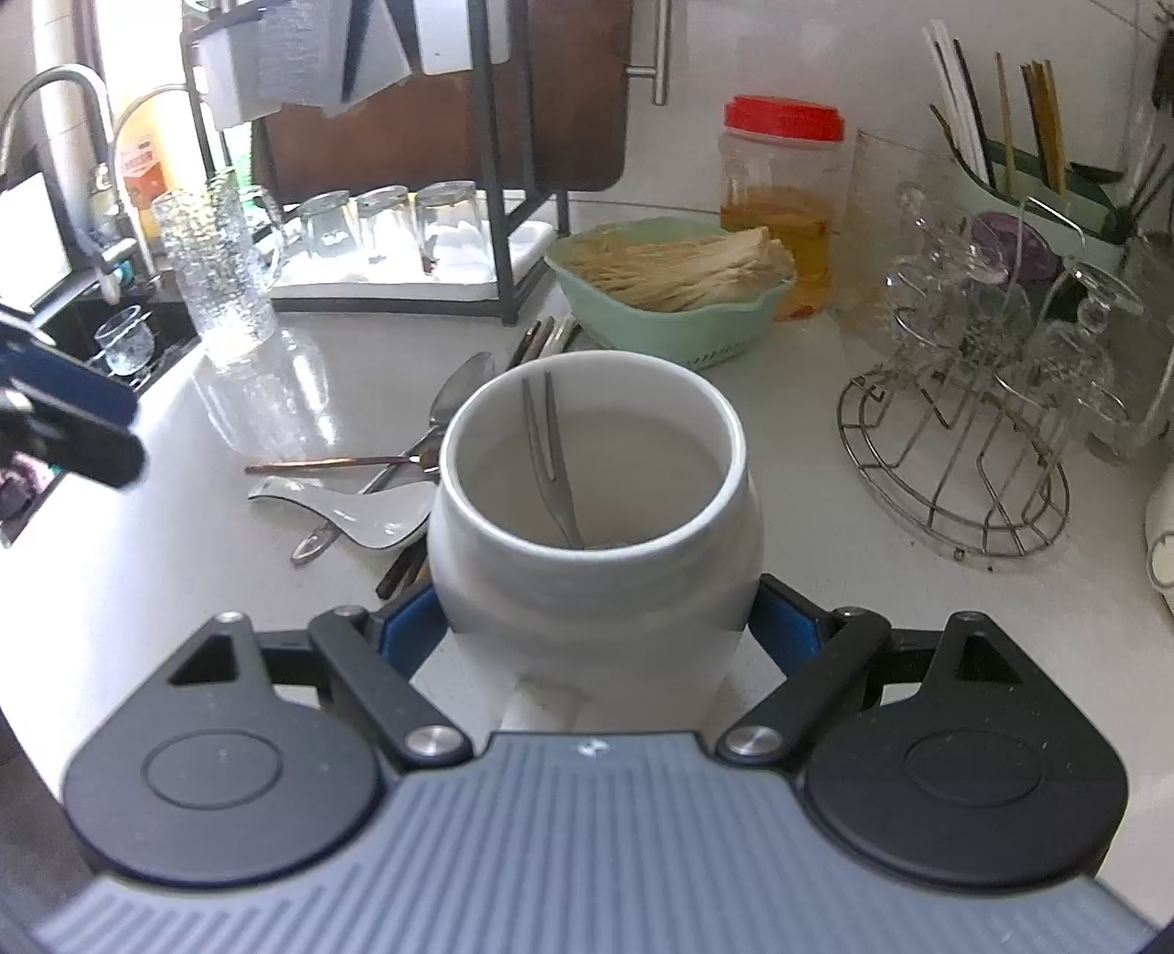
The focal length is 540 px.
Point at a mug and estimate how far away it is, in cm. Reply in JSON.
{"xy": [595, 558], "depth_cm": 8.3}
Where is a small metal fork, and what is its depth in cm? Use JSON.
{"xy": [559, 492], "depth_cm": 13.9}
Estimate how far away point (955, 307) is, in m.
0.24
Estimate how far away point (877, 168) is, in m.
0.33
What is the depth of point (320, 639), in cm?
7.7
